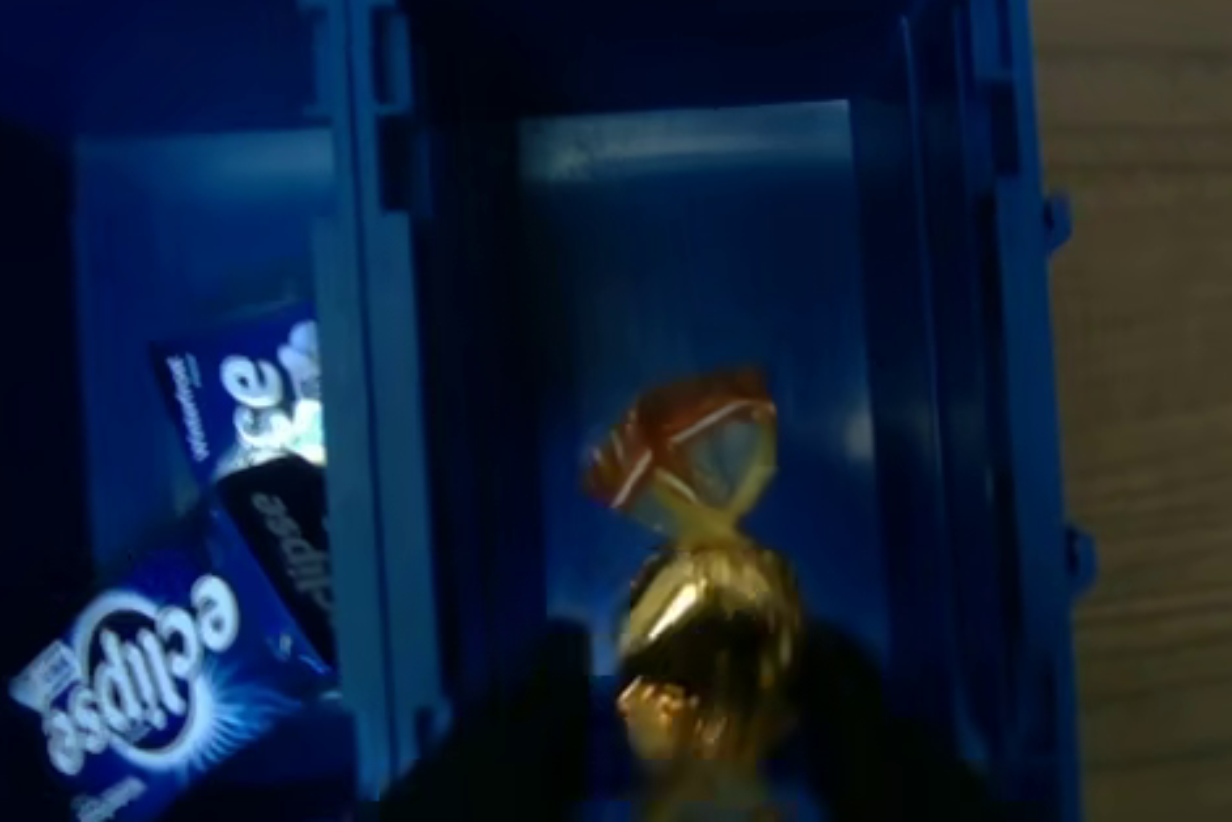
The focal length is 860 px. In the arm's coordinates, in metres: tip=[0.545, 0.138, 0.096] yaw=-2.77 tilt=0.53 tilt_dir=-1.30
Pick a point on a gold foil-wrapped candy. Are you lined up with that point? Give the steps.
Gold foil-wrapped candy: at (712, 626)
Where the gripper would land: (712, 622)
Error right in the image ~ -0.002 m
Error up in the image ~ 0.004 m
Image right, in the arm's axes = (cos(yaw), sin(yaw)) = (cos(-2.77), sin(-2.77)) = (-0.932, -0.363)
Image up, in the arm's axes = (-sin(yaw), cos(yaw)) = (0.363, -0.932)
Move = error right * image right + error up * image up = -0.002 * (-0.932, -0.363) + 0.004 * (0.363, -0.932) = (0.003, -0.003) m
Target = tip + move = (0.545, 0.138) + (0.003, -0.003) = (0.548, 0.135) m
Distance to move = sqrt(0.003**2 + (-0.003)**2) = 0.004 m
Lined up (within 0.02 m)? 0.004 < 0.02, so yes
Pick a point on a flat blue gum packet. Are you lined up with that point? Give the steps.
Flat blue gum packet: at (221, 587)
Where the gripper would land: (712, 622)
Error right in the image ~ -0.081 m
Error up in the image ~ -0.010 m, after correcting for the viewing angle (in raw pixels, the point is above the landing spot)
Image right, in the arm's axes = (cos(yaw), sin(yaw)) = (cos(-2.77), sin(-2.77)) = (-0.932, -0.363)
Image up, in the arm's axes = (-sin(yaw), cos(yaw)) = (0.363, -0.932)
Move = error right * image right + error up * image up = -0.081 * (-0.932, -0.363) + (-0.010) * (0.363, -0.932) = (0.072, 0.039) m
Target = tip + move = (0.545, 0.138) + (0.072, 0.039) = (0.617, 0.177) m
Distance to move = sqrt(0.072**2 + 0.039**2) = 0.082 m
Lined up (within 0.02 m)? 0.082 >= 0.02, so no
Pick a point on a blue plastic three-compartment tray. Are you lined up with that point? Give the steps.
Blue plastic three-compartment tray: at (1003, 352)
Where the gripper would land: (712, 622)
Error right in the image ~ 0.044 m
Error up in the image ~ 0.033 m
Image right, in the arm's axes = (cos(yaw), sin(yaw)) = (cos(-2.77), sin(-2.77)) = (-0.932, -0.363)
Image up, in the arm's axes = (-sin(yaw), cos(yaw)) = (0.363, -0.932)
Move = error right * image right + error up * image up = 0.044 * (-0.932, -0.363) + 0.033 * (0.363, -0.932) = (-0.029, -0.047) m
Target = tip + move = (0.545, 0.138) + (-0.029, -0.047) = (0.516, 0.091) m
Distance to move = sqrt((-0.029)**2 + (-0.047)**2) = 0.055 m
Lined up (within 0.02 m)? 0.055 >= 0.02, so no
